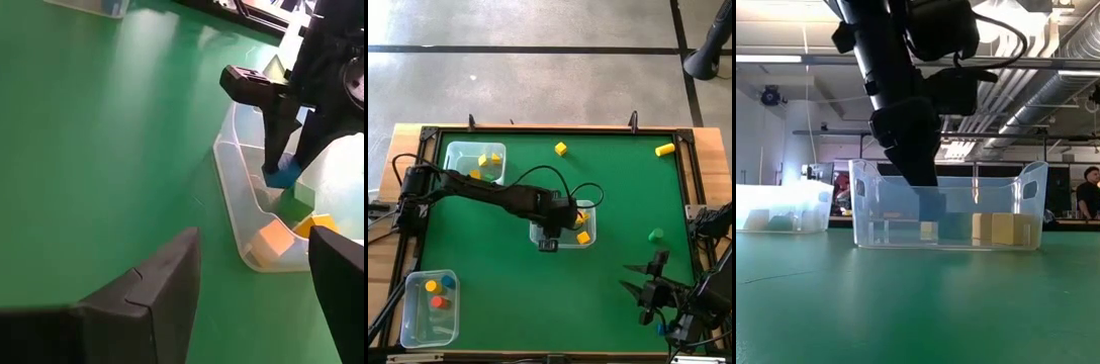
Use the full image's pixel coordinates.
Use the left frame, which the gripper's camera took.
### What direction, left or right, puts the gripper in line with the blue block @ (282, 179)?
right

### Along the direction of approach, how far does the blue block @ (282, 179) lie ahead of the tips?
23.7 cm

